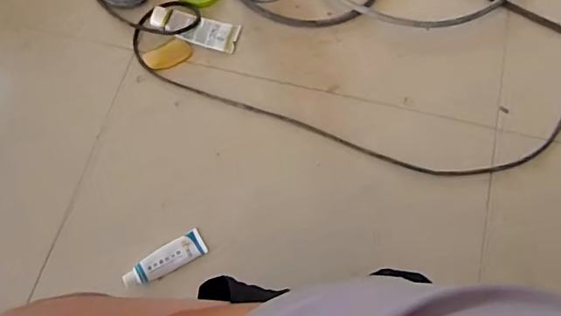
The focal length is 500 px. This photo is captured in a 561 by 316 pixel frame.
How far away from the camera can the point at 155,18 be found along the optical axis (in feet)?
3.690

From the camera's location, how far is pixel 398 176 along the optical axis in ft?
3.182

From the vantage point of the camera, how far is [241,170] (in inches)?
39.86

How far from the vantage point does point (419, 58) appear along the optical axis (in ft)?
3.569

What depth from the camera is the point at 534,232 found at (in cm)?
97.6

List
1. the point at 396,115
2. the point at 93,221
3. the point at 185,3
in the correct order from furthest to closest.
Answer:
the point at 185,3 > the point at 396,115 > the point at 93,221

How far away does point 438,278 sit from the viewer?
0.901 meters

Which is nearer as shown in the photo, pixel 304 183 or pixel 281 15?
pixel 304 183

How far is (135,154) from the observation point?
3.348ft

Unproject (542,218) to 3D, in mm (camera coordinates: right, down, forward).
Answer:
(517, 120, 986)

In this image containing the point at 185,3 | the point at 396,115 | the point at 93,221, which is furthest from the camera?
the point at 185,3

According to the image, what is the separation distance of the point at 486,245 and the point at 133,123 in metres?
0.748

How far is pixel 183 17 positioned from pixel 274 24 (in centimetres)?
20.6

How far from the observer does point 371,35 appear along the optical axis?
111.0cm

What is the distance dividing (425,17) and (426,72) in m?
0.141

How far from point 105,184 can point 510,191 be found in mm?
806

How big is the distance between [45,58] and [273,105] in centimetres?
51.7

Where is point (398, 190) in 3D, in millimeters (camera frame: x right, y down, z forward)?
(226, 63, 953)

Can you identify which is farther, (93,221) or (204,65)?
(204,65)

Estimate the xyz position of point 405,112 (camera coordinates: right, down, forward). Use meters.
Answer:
(0.260, -0.096, 1.042)

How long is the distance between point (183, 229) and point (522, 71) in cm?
79.3

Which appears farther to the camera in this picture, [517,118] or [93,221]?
[517,118]

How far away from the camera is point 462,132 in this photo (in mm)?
1026
